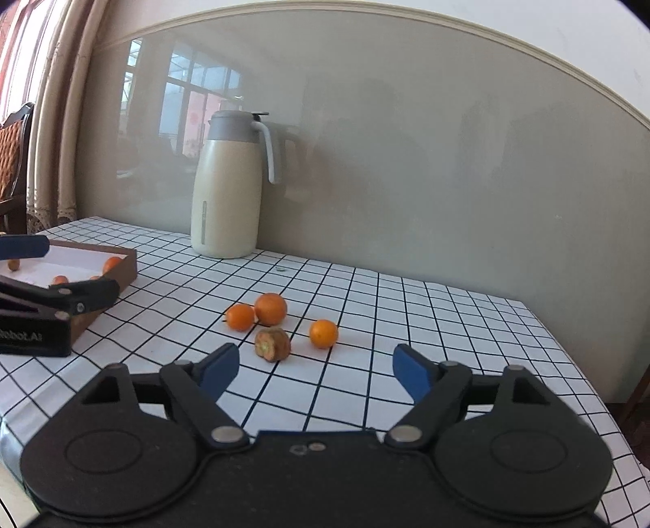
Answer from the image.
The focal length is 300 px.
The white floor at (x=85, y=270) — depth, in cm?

approx. 39.6 cm

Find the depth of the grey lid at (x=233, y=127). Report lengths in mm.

approx. 474 mm

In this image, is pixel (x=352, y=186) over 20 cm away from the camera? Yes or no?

yes

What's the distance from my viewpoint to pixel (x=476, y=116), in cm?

approx. 47.4 cm

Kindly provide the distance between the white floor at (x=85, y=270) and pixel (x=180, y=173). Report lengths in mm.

approx. 340 mm

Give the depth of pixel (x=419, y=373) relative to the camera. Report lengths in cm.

approx. 10.6 cm

